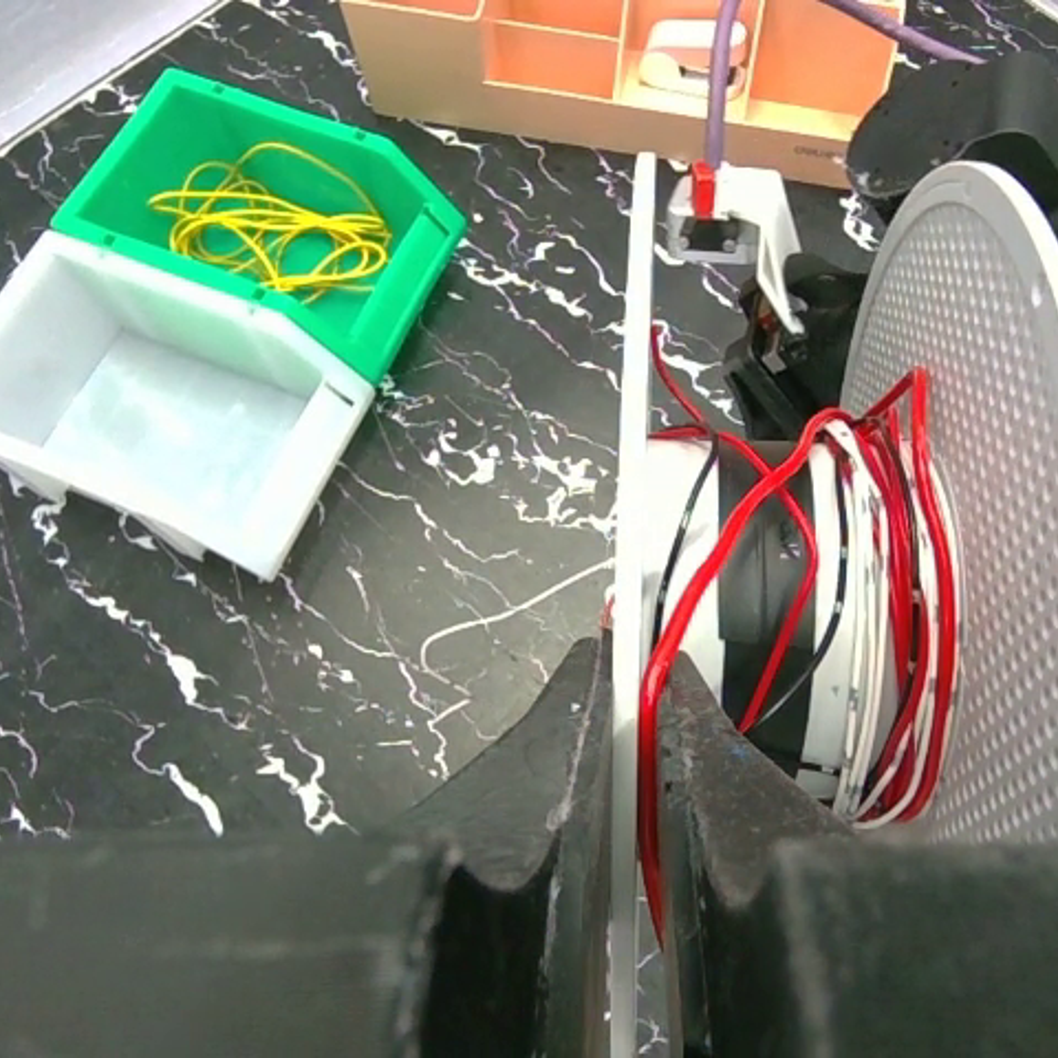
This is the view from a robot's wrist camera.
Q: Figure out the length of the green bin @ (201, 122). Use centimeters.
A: Looks like 18.6 centimeters.
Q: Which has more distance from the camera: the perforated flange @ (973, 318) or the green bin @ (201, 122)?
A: The green bin is the more distant one.
